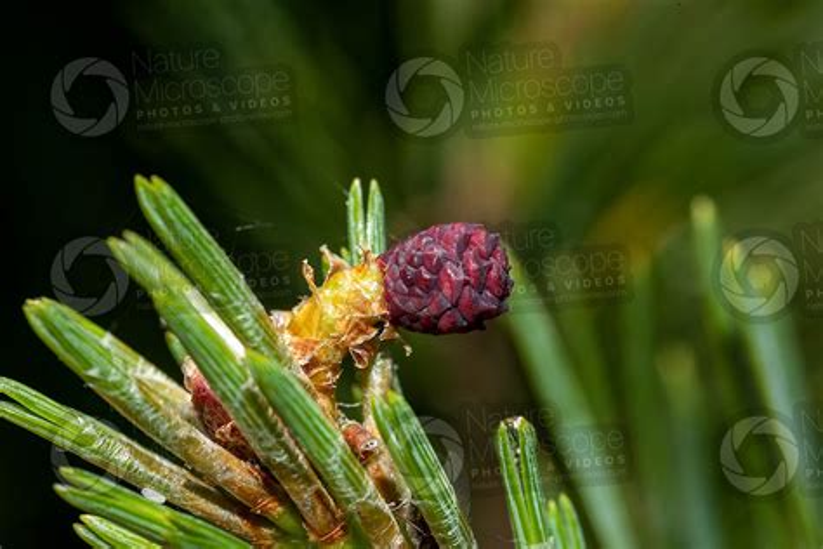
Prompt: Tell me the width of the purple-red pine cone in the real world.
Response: 0.9 cm

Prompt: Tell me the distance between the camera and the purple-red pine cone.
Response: 14.2 cm

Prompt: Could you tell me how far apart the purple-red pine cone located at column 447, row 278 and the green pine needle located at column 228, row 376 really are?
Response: 2.4 cm

